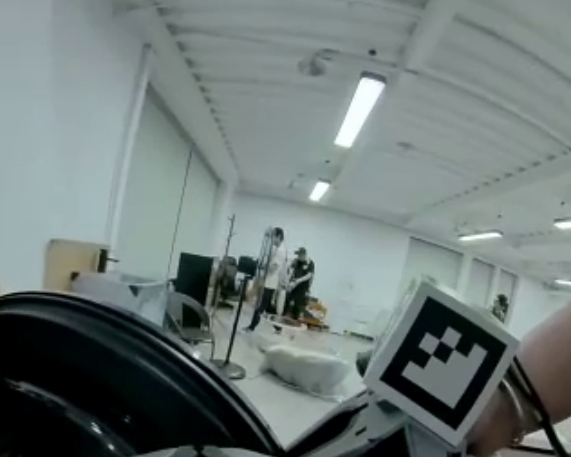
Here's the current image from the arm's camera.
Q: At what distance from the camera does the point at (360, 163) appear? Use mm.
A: I'd say 4432 millimetres.
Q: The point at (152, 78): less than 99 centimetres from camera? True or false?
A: False
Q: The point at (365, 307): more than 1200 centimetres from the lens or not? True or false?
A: False
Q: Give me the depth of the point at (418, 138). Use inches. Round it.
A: Maybe 135 inches.
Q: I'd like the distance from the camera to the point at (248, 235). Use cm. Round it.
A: Around 548 centimetres.
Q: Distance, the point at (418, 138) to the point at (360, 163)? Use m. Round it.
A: It comes to 1.11 metres.
